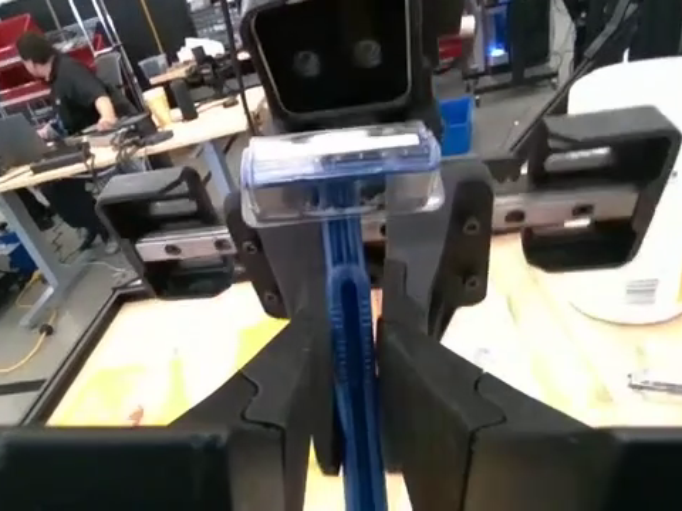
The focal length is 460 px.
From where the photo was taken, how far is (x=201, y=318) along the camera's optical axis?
23.82 inches

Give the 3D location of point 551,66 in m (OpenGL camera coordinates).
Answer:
(1.652, 1.493, -3.744)

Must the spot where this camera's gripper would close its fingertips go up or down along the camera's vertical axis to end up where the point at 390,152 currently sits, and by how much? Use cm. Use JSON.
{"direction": "up", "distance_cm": 4.2}

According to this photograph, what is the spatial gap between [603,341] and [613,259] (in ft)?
1.035

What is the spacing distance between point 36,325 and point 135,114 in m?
1.281

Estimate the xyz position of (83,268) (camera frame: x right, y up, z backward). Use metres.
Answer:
(-1.668, -0.087, -2.846)

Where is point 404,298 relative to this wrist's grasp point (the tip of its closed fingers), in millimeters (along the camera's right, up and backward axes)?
(14, 9, -11)

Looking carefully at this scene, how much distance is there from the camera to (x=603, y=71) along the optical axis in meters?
0.408

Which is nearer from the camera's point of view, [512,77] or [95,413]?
[95,413]

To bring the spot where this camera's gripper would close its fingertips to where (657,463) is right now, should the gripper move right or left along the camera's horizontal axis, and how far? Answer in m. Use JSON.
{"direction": "right", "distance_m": 0.023}

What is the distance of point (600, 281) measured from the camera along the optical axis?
0.437 meters

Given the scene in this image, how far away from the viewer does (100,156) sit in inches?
74.08

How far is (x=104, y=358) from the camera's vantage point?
572 mm

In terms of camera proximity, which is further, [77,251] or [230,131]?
[77,251]

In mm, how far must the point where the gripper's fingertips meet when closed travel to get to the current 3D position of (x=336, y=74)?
83

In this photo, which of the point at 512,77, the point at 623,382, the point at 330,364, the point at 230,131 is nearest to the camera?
the point at 330,364

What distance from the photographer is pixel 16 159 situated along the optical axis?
2.075 metres

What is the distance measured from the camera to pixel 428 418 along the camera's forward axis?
7.5 cm

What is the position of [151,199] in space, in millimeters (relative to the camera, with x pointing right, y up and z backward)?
(-70, 21, -165)

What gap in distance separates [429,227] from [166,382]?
38.0 centimetres

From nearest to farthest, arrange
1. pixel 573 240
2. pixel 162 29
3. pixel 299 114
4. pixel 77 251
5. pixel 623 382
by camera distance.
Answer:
pixel 299 114
pixel 573 240
pixel 623 382
pixel 77 251
pixel 162 29

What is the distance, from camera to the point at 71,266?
2793 mm

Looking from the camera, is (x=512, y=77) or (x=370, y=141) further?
(x=512, y=77)

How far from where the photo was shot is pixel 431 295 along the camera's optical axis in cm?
13.0

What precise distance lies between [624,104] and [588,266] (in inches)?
11.03

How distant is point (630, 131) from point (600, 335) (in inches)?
14.46

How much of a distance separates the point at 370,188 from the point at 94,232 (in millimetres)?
3337
